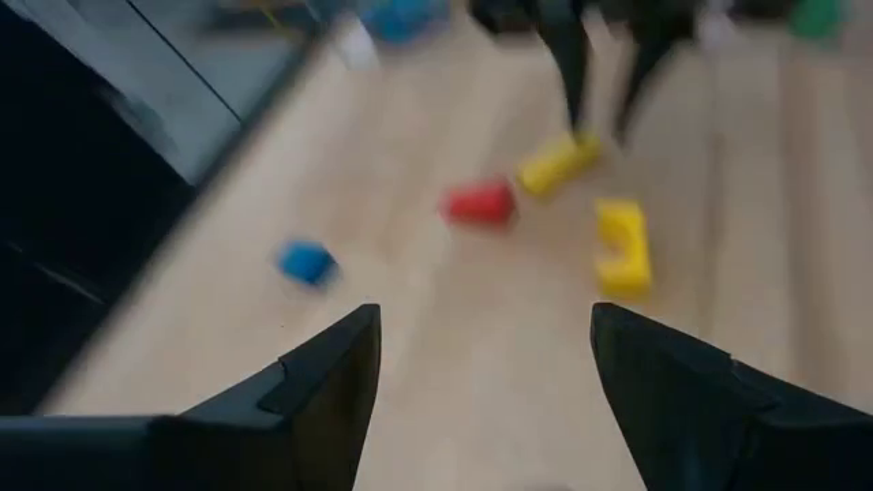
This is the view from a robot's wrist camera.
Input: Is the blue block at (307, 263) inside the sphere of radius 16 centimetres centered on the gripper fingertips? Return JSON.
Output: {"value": false}
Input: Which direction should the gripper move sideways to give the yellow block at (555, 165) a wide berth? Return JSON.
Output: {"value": "left"}
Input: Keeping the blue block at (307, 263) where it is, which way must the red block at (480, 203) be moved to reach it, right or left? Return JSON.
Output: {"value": "left"}
